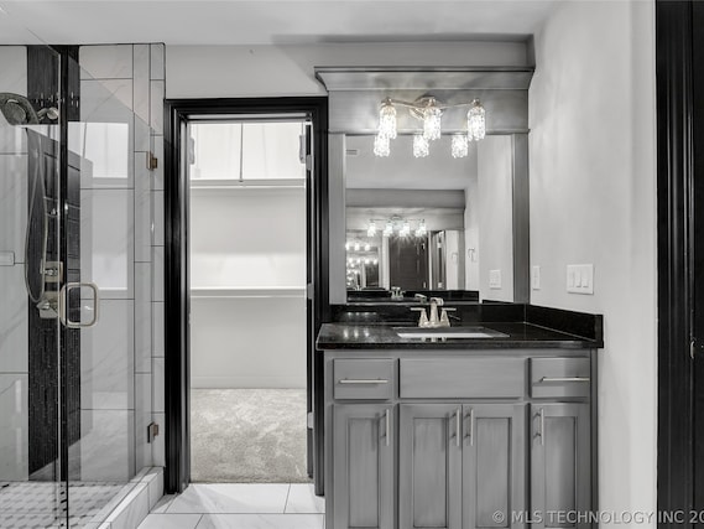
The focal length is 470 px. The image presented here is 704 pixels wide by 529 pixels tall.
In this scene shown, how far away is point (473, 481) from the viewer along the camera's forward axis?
172cm

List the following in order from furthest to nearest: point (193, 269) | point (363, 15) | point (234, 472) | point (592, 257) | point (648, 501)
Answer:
point (193, 269)
point (234, 472)
point (363, 15)
point (592, 257)
point (648, 501)

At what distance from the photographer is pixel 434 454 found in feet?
5.66

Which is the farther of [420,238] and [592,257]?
[420,238]

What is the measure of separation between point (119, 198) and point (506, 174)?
190 cm

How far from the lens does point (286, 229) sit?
156 inches

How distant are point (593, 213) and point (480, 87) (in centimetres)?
94

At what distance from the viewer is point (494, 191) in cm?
240

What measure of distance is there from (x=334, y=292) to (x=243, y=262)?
1817 millimetres

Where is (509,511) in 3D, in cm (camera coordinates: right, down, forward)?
(57, 90, 173)

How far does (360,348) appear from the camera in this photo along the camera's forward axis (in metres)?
1.74

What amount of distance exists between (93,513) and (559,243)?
7.41ft

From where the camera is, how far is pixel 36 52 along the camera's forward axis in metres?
1.76

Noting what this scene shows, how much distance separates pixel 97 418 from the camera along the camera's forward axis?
2007 mm

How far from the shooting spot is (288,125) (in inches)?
157

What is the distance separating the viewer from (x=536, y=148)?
2284 mm

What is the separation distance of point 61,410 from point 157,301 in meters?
0.71

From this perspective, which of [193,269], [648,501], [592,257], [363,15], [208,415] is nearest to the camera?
[648,501]

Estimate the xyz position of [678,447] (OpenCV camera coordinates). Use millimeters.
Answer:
(970, 545, 1422)

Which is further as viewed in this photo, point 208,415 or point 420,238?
point 208,415

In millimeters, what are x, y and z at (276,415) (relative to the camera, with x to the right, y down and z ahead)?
(-550, 1098, 3371)

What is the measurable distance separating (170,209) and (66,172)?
0.61m

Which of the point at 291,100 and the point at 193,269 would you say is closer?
the point at 291,100
